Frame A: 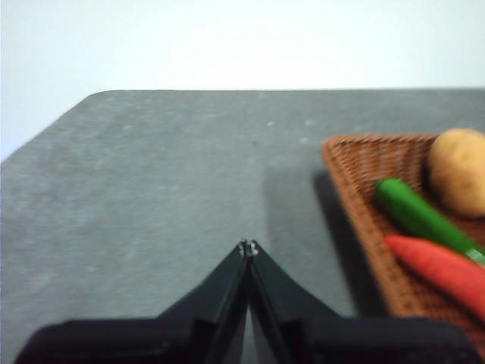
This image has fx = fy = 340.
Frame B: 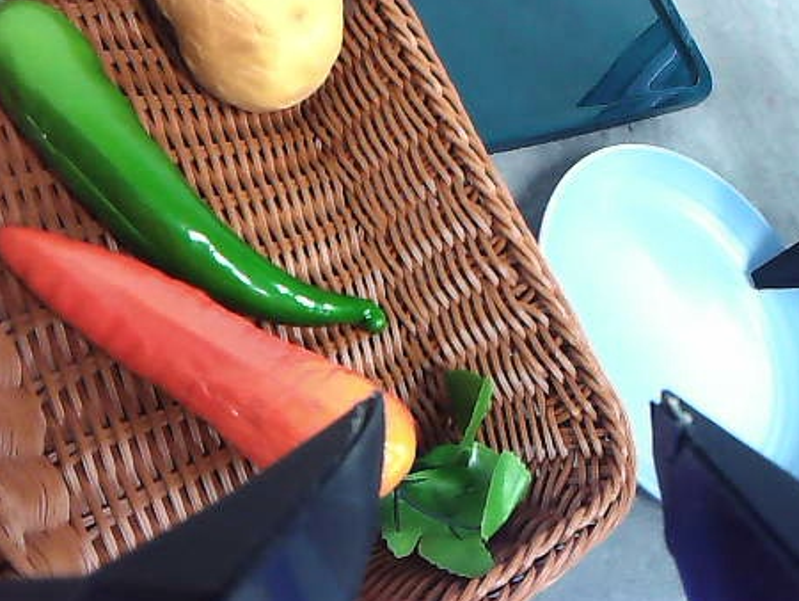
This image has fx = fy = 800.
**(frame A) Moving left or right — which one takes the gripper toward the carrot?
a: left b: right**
b

